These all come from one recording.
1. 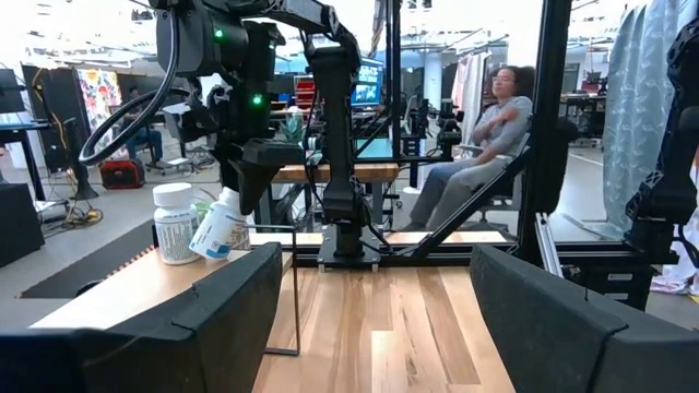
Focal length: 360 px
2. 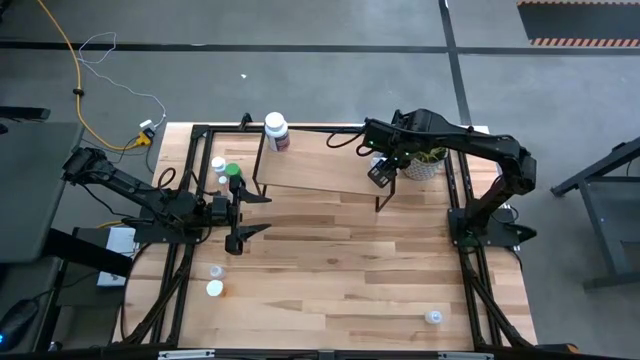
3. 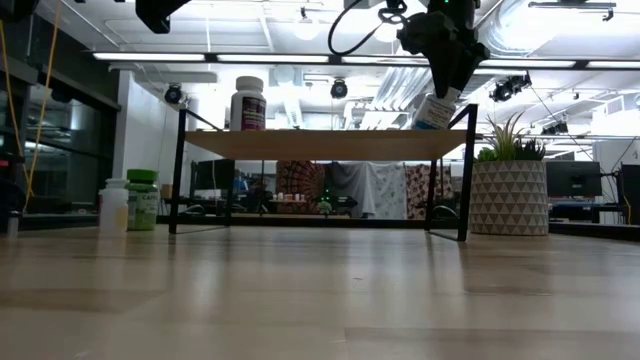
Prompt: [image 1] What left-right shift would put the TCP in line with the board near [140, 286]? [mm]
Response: The lateral move that lines the hand up with the board near [140, 286] is 247 millimetres to the left.

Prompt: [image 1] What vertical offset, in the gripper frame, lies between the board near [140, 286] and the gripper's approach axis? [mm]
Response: In tool coordinates, the vertical delta from the gripper's pointing axis to the board near [140, 286] is 169 millimetres down.

